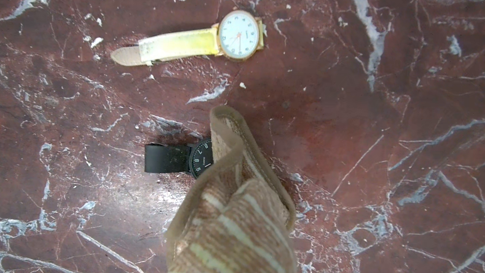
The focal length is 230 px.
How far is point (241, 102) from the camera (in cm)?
18.6
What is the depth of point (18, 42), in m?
0.191
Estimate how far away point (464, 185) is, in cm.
18.6
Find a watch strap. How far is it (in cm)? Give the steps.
Position in the image: (165, 159)
Edge pixels: (145, 158), (188, 160)
Apparent size = √((188 - 145)² + (160 - 158)²) = 43 px
Actual size ≈ 3.4 cm
Distance = focal length · actual size / apparent size = 230 · 3.4 / 43 = 18.2 cm
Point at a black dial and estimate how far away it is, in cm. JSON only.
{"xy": [200, 159], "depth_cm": 18.9}
